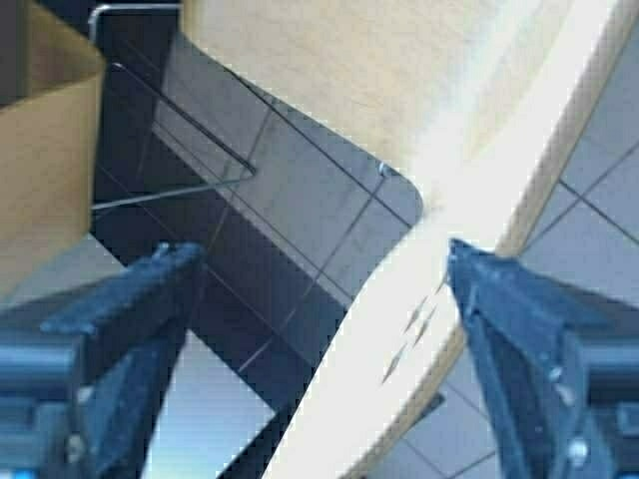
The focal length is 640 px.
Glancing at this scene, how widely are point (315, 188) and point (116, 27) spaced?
58.8 centimetres

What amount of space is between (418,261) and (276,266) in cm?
112.1

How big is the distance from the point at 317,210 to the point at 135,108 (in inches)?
21.23

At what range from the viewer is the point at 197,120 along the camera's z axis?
145.4cm

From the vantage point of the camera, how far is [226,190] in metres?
1.524

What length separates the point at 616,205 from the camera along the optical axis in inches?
41.04

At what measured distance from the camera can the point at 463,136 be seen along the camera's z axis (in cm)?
63.1

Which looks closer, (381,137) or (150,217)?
(381,137)

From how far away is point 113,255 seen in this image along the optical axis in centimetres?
161.6

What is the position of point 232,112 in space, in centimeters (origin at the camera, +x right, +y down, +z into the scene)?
(-25.4, -23.9, 139.0)

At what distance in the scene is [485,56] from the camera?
0.590m

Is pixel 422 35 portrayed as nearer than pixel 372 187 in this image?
Yes

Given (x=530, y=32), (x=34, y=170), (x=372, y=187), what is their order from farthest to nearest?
(x=372, y=187)
(x=34, y=170)
(x=530, y=32)

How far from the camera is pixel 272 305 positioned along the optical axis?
1.658m

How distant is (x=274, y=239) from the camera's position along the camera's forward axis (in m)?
1.526

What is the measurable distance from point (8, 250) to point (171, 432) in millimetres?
690

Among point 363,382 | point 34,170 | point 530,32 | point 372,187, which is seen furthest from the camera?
point 372,187

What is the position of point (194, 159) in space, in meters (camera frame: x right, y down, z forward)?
(-0.370, -0.151, 1.532)

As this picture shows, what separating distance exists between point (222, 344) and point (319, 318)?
0.255m

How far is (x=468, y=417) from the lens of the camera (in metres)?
1.469

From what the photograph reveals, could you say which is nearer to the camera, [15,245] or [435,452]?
[15,245]

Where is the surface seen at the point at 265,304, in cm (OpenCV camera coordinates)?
(-21.9, 21.7, 167.2)

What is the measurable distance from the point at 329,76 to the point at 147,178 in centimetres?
109.9
